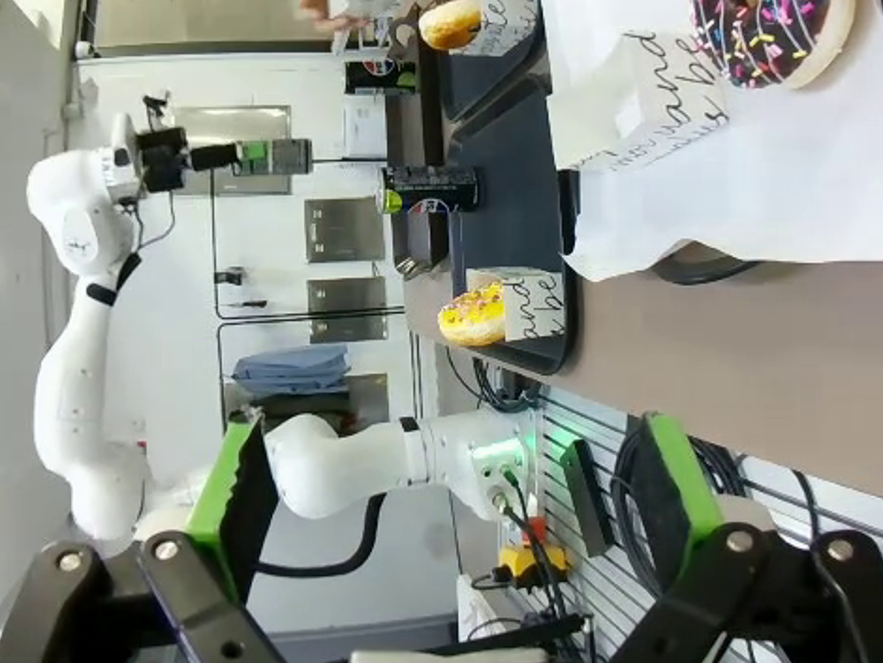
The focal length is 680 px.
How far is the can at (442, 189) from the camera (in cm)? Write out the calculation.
Real size ≈ 11.0 cm
Edges: (380, 189), (478, 189)
Size in the image = 478 - 380 = 98 px
Depth = focal length * real size / size in the image = 680 * 11.0 / 98 = 76.3 cm
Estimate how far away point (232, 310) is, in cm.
371.6
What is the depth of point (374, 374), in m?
3.867
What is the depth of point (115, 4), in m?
3.592
